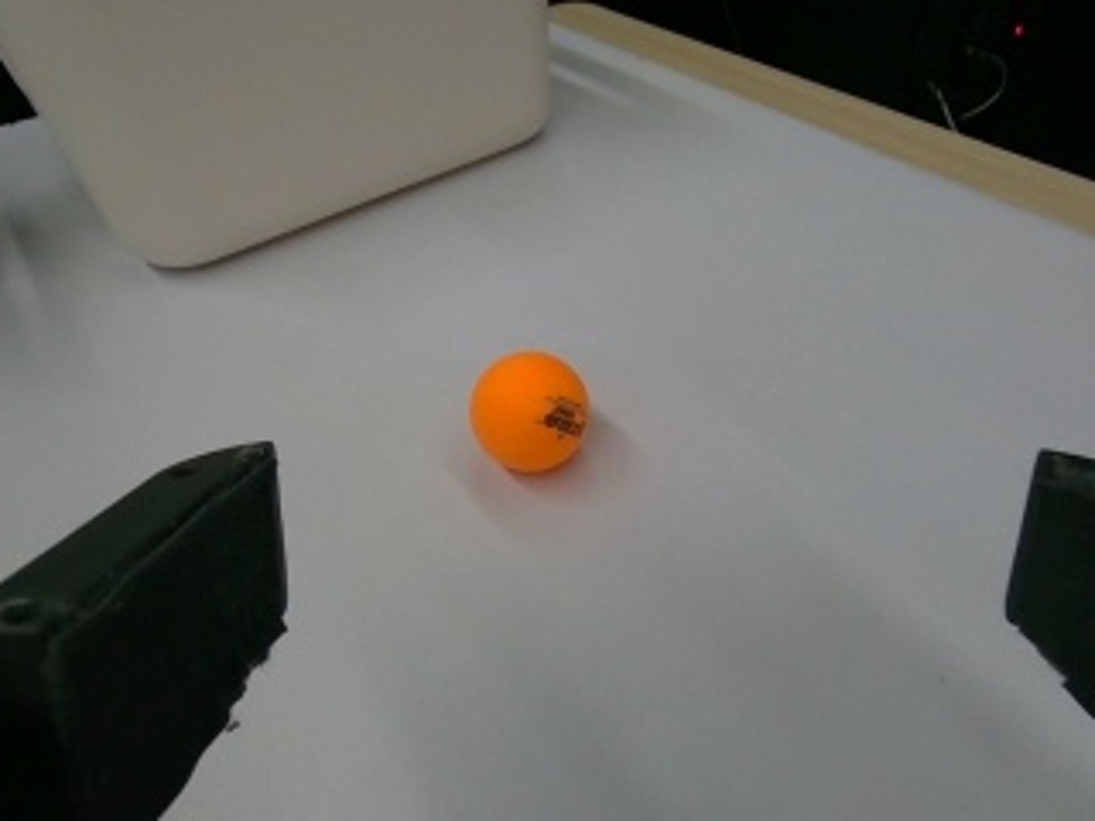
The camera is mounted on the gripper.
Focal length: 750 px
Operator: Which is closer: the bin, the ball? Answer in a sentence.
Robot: Measured from the camera, the closer of the bin and the ball is the ball.
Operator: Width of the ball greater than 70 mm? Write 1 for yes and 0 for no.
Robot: 0
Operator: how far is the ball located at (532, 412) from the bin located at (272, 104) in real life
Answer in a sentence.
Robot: The bin and the ball sit about 206 mm from each other.
